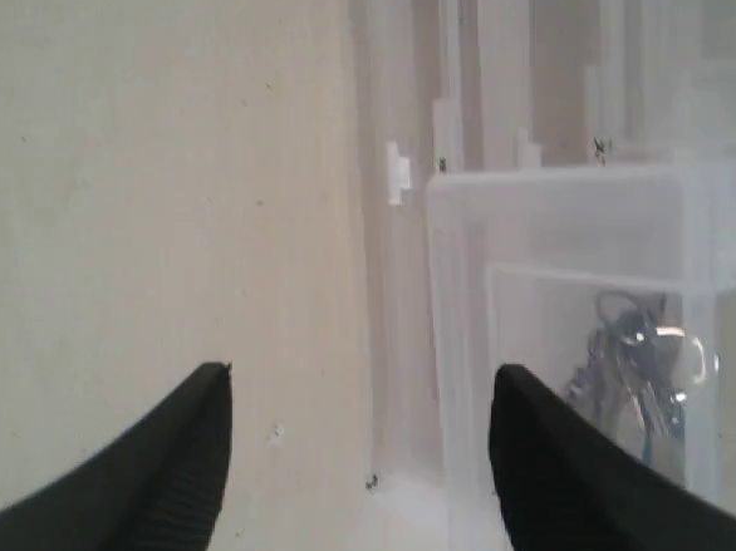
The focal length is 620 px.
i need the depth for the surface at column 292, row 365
303 mm
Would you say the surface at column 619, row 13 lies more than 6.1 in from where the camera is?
yes
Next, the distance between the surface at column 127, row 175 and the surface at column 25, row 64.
52 mm
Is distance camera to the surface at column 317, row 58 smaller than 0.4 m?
yes
